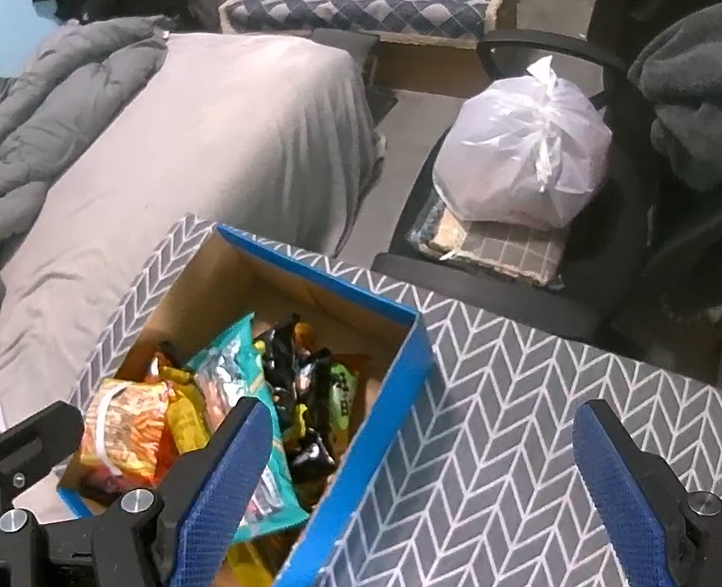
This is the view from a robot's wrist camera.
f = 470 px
> So is the spot at column 253, row 105 further from the camera than 80 cm, would you say? (yes/no)
yes
> Estimate how far the spot at column 387, row 301 lies from the spot at column 41, row 505 in the physical scene. Give it in cm. No need to be exact.
around 90 cm
> What is the depth value of the spot at column 41, row 505? Give it in cm. No need to be exact.
around 74 cm
> Tell me how far into the scene the spot at column 143, row 22 sits, measured from the camera. Give it in cm. No need to be exact.
around 128 cm
> Tell me how much more distant the spot at column 111, row 87 is than the spot at column 92, row 435. Give it in cm. No need to be exact.
around 88 cm
> Determine the distance from the spot at column 111, row 87 to the spot at column 253, row 105. Give it in cm. No need to be exact.
around 53 cm
> I'd like the distance from the camera to the spot at column 94, row 168. Give it in cm. No need to be exact.
around 114 cm
> What is the distance between the camera and the spot at column 387, row 301? Give it in cm. No need to be exact.
around 35 cm
